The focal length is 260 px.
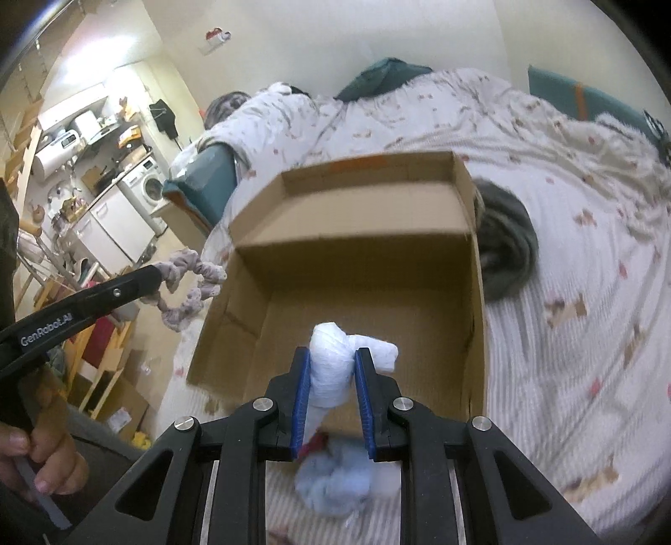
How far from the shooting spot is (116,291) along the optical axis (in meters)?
0.119

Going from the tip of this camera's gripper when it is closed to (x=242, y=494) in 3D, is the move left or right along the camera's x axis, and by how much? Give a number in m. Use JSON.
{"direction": "left", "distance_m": 0.021}

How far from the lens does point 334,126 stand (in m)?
0.940

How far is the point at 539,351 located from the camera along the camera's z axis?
225mm

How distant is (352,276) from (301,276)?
6.9 centimetres

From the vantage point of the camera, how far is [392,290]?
330mm

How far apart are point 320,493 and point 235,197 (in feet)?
2.123

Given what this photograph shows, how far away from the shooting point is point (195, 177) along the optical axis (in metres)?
0.526

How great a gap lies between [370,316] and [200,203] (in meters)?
0.507

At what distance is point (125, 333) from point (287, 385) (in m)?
1.580

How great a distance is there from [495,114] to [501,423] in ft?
3.350

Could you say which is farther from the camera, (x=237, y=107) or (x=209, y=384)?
(x=237, y=107)

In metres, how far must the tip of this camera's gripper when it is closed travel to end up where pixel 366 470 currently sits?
0.118

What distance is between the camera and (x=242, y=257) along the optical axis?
0.326 meters

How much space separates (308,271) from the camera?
0.330 metres

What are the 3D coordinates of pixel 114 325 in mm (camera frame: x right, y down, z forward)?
(-1371, 220, 1169)

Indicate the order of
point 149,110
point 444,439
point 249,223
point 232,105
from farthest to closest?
point 149,110, point 232,105, point 249,223, point 444,439

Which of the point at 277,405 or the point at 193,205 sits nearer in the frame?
the point at 277,405

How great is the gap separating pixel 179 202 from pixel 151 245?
2.305 m

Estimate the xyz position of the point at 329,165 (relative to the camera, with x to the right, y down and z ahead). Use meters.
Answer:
(-0.007, -0.206, 0.388)

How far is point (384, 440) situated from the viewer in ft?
0.210

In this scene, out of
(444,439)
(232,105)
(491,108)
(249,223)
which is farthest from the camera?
(232,105)

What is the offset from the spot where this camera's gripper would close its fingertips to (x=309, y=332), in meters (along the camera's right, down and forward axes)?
(-0.033, 0.018, 0.209)

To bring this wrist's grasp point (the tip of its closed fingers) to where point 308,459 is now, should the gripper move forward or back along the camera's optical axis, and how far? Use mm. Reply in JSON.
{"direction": "forward", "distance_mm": 86}

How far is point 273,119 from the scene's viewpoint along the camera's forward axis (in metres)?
0.864

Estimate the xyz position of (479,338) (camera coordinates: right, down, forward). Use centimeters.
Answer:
(11.8, 3.8, 18.2)

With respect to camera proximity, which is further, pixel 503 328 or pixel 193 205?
pixel 193 205
